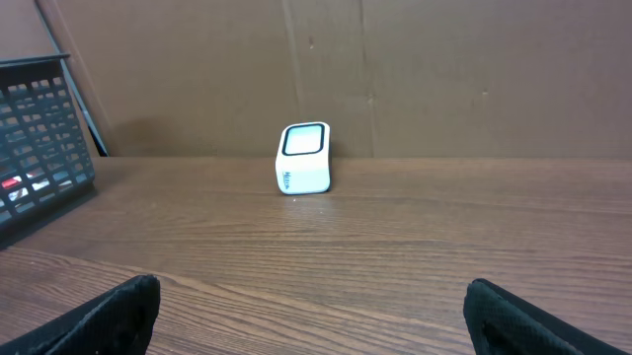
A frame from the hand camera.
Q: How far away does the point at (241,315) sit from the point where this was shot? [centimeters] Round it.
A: 33 cm.
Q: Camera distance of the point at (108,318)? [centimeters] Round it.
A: 7 cm.
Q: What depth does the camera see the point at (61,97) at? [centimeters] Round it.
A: 59 cm.
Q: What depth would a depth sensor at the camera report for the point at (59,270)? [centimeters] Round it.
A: 45 cm.
